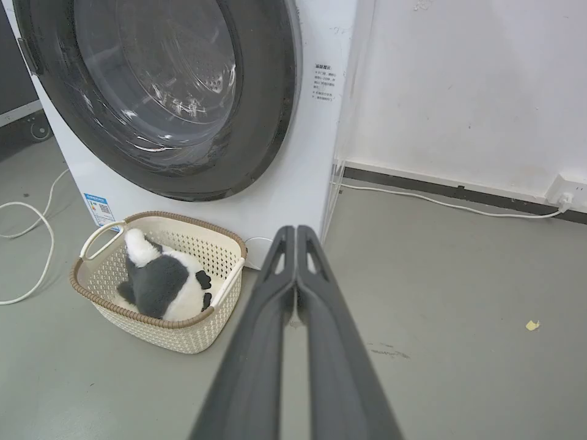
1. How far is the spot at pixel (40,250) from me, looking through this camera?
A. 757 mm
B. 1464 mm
A
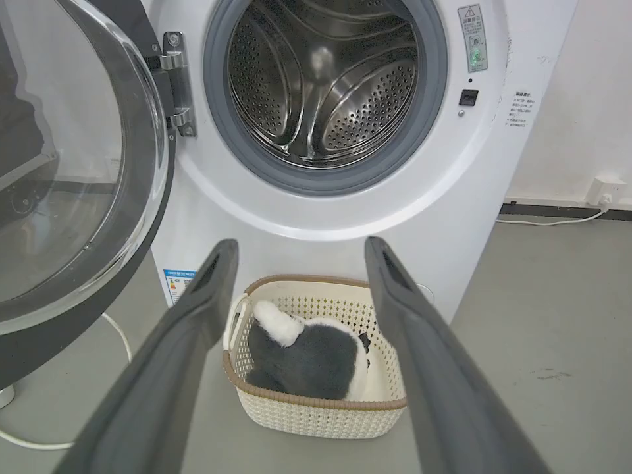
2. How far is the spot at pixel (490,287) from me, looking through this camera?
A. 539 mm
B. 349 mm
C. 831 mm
C
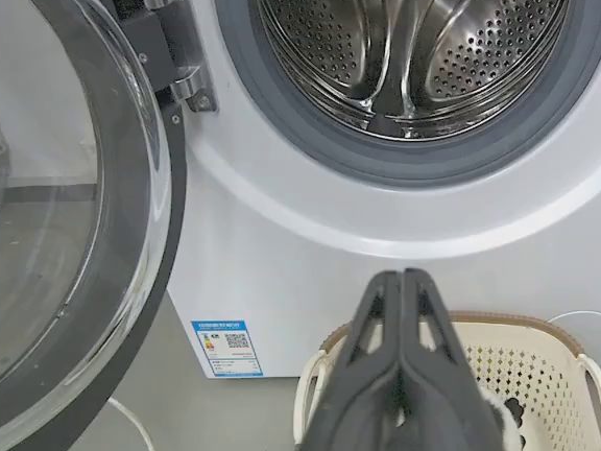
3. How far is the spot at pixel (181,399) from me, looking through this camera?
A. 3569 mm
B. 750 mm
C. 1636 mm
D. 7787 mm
B
